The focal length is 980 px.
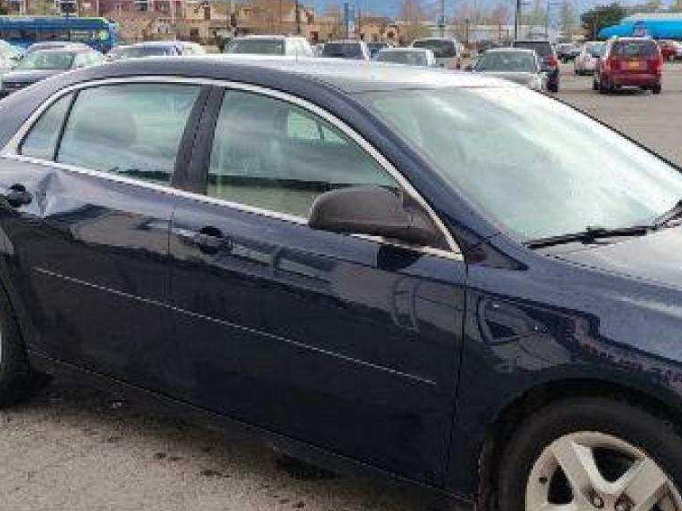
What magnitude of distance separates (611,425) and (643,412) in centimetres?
10

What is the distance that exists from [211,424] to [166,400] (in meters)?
0.24

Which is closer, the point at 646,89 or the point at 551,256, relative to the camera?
the point at 551,256

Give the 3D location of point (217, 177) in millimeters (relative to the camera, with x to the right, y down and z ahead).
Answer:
(-432, -275, 3579)

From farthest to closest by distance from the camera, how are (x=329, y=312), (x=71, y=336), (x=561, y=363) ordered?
(x=71, y=336) → (x=329, y=312) → (x=561, y=363)

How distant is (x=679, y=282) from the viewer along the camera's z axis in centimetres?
261

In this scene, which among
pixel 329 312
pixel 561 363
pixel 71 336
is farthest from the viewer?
pixel 71 336

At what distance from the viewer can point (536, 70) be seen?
74.6 feet

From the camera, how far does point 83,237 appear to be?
12.8 ft

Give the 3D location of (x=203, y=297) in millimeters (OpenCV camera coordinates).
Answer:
(-471, 148, 3483)

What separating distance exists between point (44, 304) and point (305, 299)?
1.45 meters

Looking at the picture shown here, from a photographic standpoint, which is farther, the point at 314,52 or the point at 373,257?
the point at 314,52

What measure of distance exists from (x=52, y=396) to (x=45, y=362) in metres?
0.53

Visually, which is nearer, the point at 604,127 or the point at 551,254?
the point at 551,254

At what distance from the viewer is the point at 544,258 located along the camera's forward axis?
2.79 metres

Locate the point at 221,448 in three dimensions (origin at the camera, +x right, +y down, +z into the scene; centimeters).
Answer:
(-48, 79, 406)

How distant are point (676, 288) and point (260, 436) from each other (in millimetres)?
1560

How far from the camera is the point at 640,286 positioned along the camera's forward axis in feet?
8.54

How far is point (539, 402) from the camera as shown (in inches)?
108

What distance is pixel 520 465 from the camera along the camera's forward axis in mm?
2764

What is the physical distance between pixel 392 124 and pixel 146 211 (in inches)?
40.3

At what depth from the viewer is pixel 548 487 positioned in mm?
2748

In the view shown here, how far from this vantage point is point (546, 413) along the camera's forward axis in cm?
269
